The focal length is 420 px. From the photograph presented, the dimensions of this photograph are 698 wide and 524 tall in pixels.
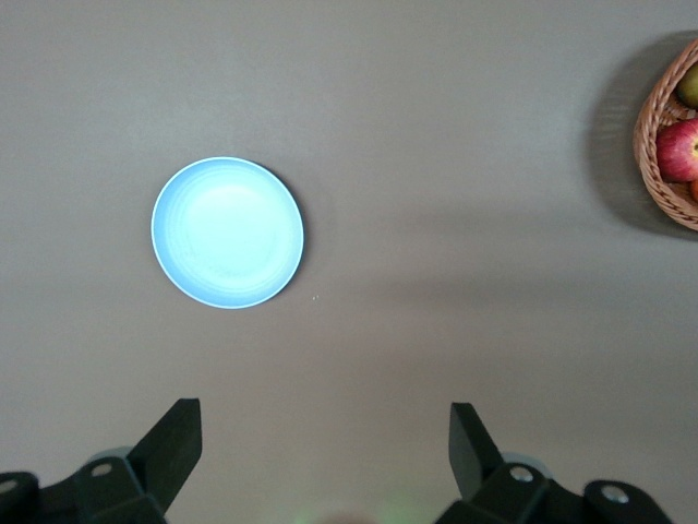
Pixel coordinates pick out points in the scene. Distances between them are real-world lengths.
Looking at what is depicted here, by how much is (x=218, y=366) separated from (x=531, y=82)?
572mm

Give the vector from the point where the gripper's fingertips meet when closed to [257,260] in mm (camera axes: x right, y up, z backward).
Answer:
(-118, 71, -411)

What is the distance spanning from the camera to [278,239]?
568 millimetres

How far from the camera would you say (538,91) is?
1.750ft

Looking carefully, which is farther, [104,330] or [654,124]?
[104,330]

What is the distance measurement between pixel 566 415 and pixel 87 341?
715mm

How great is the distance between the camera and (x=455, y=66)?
527 mm

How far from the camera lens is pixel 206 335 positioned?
60.4cm

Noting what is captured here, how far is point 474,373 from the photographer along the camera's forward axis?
2.028 ft

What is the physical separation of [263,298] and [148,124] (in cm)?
26.9

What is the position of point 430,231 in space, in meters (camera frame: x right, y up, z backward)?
(0.105, 0.047, -0.573)

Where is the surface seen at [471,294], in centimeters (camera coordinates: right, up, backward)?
(16.7, -3.8, -59.2)

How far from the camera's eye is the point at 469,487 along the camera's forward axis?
0.402 feet

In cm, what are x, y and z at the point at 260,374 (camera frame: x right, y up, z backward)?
(-13.5, -15.8, -61.8)

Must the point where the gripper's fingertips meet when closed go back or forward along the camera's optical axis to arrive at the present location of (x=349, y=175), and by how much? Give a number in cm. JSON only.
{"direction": "forward", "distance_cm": 39.2}

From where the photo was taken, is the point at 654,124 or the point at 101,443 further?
the point at 101,443

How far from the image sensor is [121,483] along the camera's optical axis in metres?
0.101

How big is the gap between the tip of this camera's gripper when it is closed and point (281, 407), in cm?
49.7

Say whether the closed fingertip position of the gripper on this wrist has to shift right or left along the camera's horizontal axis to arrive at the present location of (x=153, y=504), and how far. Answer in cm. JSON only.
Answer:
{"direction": "left", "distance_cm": 3.1}

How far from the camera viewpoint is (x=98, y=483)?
0.329 feet

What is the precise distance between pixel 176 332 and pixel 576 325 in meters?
0.573

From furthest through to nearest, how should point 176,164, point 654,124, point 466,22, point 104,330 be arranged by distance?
point 104,330
point 176,164
point 466,22
point 654,124

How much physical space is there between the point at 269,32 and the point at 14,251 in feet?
1.494

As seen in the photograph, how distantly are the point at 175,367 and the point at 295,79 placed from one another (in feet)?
1.425

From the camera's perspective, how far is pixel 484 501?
9.3cm

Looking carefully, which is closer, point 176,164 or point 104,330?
point 176,164

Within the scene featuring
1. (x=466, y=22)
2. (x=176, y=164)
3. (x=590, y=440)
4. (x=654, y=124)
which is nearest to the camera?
(x=654, y=124)
